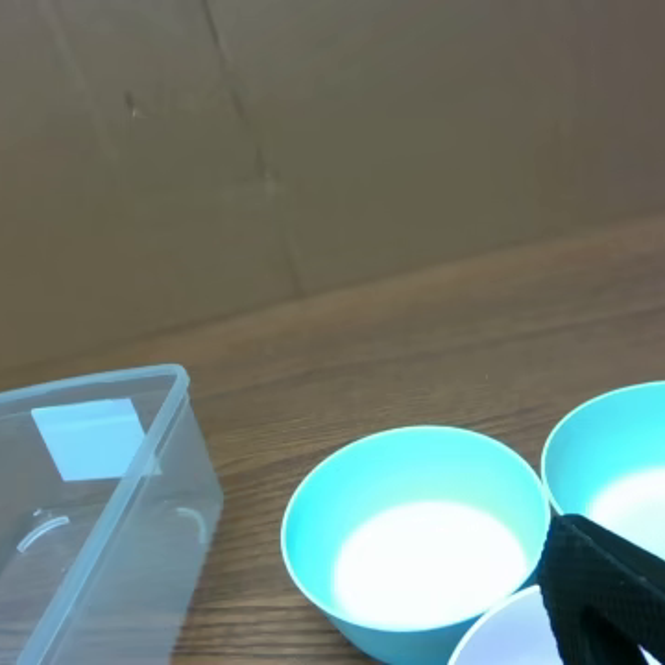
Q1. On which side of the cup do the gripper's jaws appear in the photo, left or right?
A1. Left.

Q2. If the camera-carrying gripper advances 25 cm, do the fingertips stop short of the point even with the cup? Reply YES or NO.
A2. NO.

